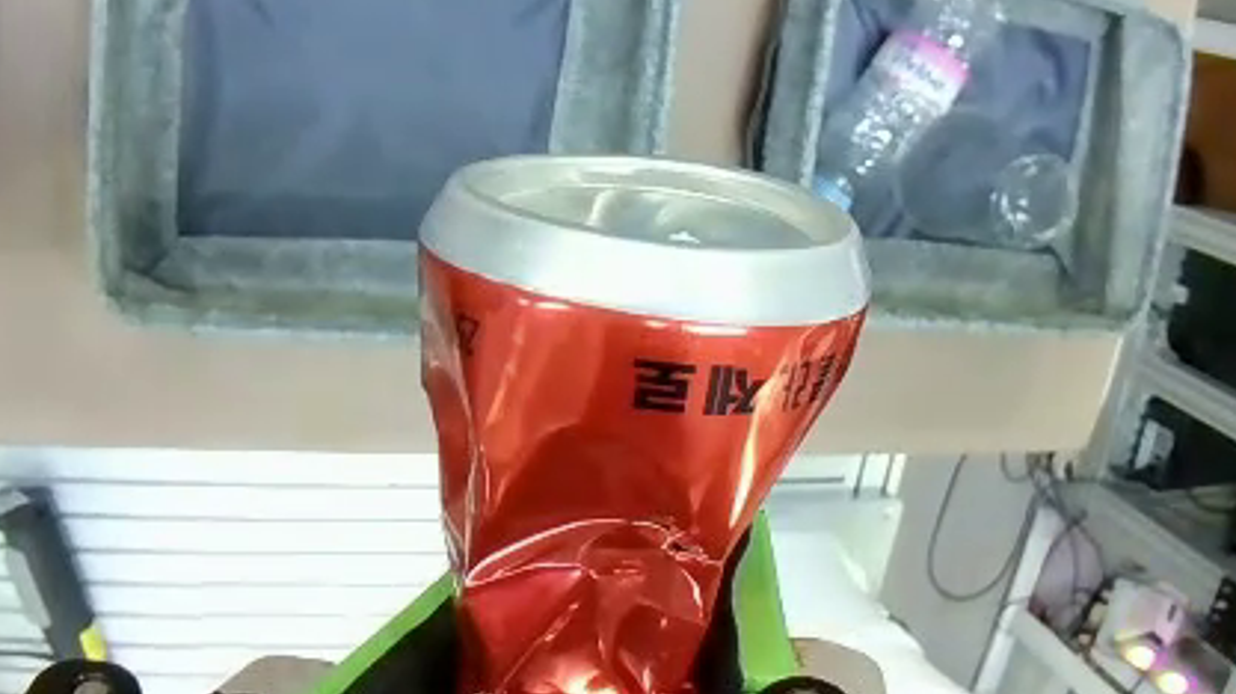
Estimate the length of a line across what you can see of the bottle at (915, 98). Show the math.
Actual size: about 5.1 cm
Opposite edges: (868, 69), (941, 115)
Apparent size = sqrt((941 - 868)^2 + (115 - 69)^2) = 86 px
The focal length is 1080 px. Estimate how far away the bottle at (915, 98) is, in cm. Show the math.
Distance = focal length * actual size / apparent size = 1080 * 5.1 / 86 = 64.0 cm
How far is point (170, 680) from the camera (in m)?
0.822
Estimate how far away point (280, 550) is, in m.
0.813
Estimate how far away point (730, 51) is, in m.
0.621
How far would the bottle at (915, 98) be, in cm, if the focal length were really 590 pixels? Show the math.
Distance = focal length * actual size / apparent size = 590 * 5.1 / 86 = 35.0 cm
